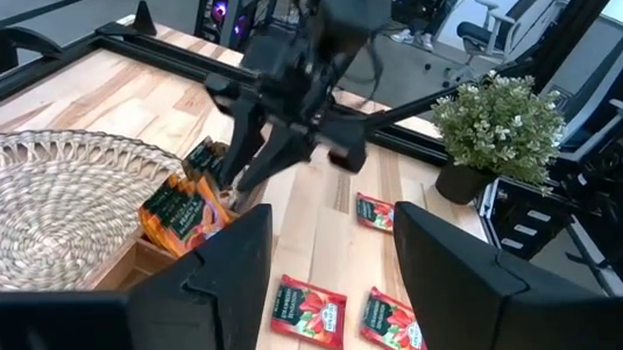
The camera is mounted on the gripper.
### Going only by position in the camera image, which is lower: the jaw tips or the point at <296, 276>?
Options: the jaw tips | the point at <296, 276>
the point at <296, 276>

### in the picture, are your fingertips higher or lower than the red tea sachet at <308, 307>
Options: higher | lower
higher

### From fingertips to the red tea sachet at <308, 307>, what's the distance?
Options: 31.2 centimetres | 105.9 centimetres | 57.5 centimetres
31.2 centimetres

